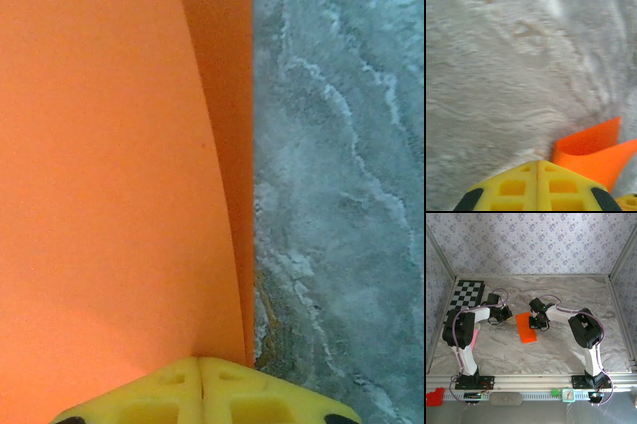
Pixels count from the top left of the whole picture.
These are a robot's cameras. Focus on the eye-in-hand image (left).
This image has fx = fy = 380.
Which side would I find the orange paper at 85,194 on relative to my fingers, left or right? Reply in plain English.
left
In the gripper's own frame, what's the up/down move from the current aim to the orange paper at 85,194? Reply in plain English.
About 4.3 cm up.
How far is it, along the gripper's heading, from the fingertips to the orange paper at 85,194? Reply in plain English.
Something like 1.2 cm.
